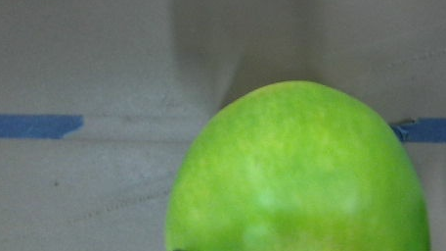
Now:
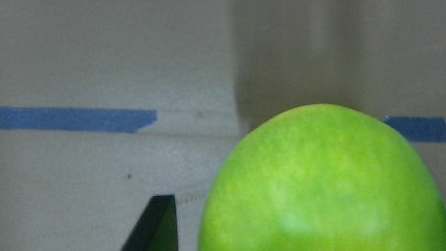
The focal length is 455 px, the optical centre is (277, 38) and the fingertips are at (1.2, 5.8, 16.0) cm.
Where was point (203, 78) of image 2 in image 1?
[132, 82]
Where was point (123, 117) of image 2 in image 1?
[47, 122]
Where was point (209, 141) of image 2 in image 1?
[139, 146]
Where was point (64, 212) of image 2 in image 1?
out of view
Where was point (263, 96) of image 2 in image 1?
[195, 99]
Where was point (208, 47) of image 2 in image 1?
[137, 49]
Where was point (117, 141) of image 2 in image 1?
[41, 148]
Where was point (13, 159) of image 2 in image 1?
out of view
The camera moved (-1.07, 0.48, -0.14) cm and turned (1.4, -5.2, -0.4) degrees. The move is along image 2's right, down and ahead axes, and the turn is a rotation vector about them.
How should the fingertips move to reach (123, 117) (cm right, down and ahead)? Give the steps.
Match in image 1: (47, 122)
Lens distortion: small
Corrected for the turn = (47, 122) rotated by (-1.4, 5.2, 0.4) degrees = (95, 129)
Disparity in x = 95 - 123 = -28 px
Pixels from centre = 95 - 277 = -182 px
Depth = (focal length * move right - pixels from centre * move ahead) / disparity = (455 * (-1.07) - (-182) * (-0.14)) / (-28) = (-486.85 - 25.48) / (-28) = -512.33 / (-28) = 18.3 cm
Right of the camera = (x - centre x) * depth / focal length = (123 - 277) * 18.3 / 455 = -6.2 cm
Down from the camera = (y - centre y) * depth / focal length = (117 - 38) * 18.3 / 455 = 3.2 cm
From the fingertips = (right, down, depth) - fingertips = (-6.2, 3.2, 18.3) - (1.2, 5.8, 16.0) = (-7.4, -2.6, 2.3) cm
Is that point where the fingertips would close? no
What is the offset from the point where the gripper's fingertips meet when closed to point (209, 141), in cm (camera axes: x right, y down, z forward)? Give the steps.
Match in image 1: (139, 146)
Lens distortion: small
Corrected for the turn = (139, 146) rotated by (-1.4, 5.2, 0.4) degrees = (182, 154)
Disparity in x = 182 - 209 = -27 px
Pixels from centre = 182 - 277 = -95 px
Depth = (focal length * move right - pixels from centre * move ahead) / disparity = (455 * (-1.07) - (-95) * (-0.14)) / (-27) = (-486.85 - 13.3) / (-27) = -500.15 / (-27) = 18.5 cm
Right of the camera = (x - centre x) * depth / focal length = (209 - 277) * 18.5 / 455 = -2.8 cm
Down from the camera = (y - centre y) * depth / focal length = (141 - 38) * 18.5 / 455 = 4.2 cm
From the fingertips = (right, down, depth) - fingertips = (-2.8, 4.2, 18.5) - (1.2, 5.8, 16.0) = (-4.0, -1.6, 2.5) cm
Is that point where the fingertips would close? no
